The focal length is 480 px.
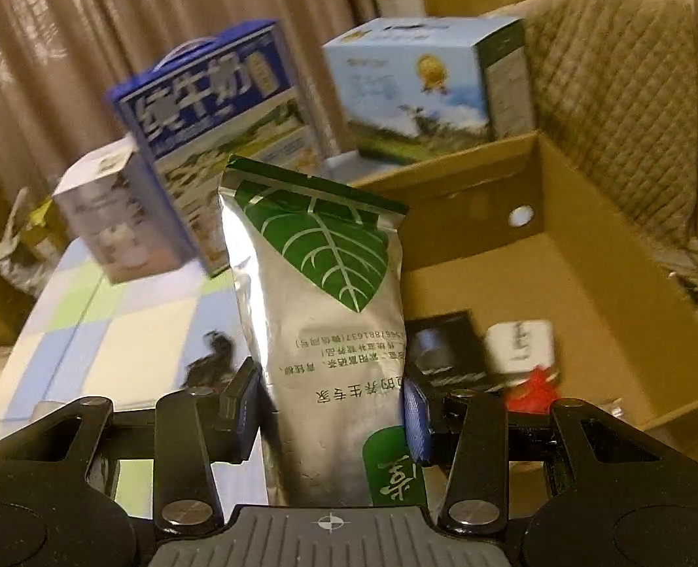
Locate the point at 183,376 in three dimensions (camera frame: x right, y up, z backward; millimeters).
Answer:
(-187, -107, -529)

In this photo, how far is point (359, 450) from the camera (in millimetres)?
118

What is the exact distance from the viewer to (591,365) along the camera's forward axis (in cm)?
39.1

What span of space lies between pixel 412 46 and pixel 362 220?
50.2 cm

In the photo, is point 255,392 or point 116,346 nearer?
point 255,392

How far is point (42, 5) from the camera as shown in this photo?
122.8 cm

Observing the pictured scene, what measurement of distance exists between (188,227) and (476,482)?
0.585 m

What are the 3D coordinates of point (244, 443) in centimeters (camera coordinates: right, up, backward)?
(-2.2, -3.5, -10.2)

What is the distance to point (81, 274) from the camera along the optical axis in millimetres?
764

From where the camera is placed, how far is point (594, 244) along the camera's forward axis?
0.395m

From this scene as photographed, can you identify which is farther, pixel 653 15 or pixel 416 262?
pixel 653 15

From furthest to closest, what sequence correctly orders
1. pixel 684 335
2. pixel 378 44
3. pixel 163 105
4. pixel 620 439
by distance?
pixel 378 44, pixel 163 105, pixel 684 335, pixel 620 439

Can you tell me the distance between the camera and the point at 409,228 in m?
0.512

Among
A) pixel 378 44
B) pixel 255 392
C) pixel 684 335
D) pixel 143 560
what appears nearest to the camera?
pixel 143 560

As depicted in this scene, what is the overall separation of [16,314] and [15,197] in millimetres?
701

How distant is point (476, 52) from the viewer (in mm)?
499

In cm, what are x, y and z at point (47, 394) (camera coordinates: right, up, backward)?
(-40.4, -15.5, -56.1)

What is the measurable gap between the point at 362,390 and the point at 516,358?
297 mm

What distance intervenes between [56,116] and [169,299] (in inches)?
53.72

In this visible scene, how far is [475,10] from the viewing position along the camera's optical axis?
2.184 ft

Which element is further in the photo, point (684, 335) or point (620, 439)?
point (684, 335)

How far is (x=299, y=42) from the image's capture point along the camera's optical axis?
1.415 meters

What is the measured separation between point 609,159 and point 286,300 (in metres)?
0.822
